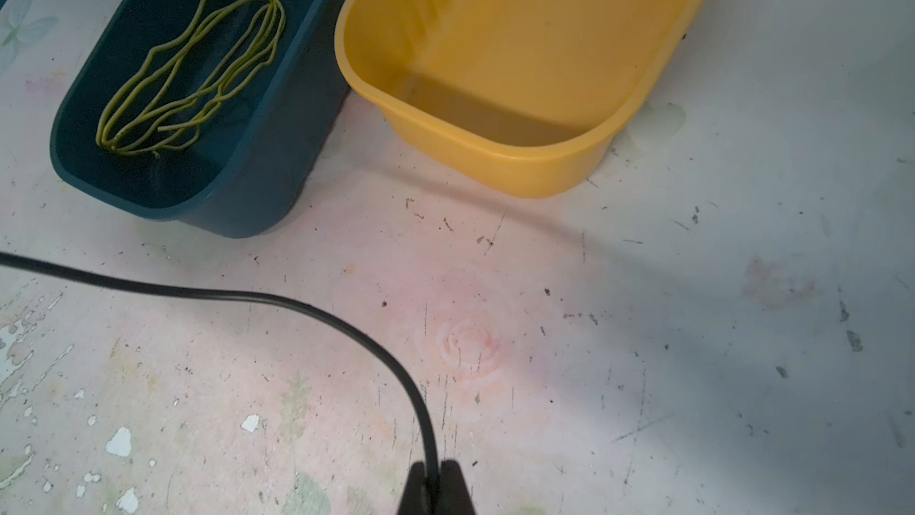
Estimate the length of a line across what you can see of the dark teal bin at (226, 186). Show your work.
True size ≈ 16.9 cm
Edges: (118, 8), (337, 112)
Size in pixels = √((337 - 118)² + (112 - 8)²) = 242 px
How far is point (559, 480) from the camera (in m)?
0.179
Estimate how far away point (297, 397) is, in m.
0.223
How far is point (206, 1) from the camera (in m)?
0.284
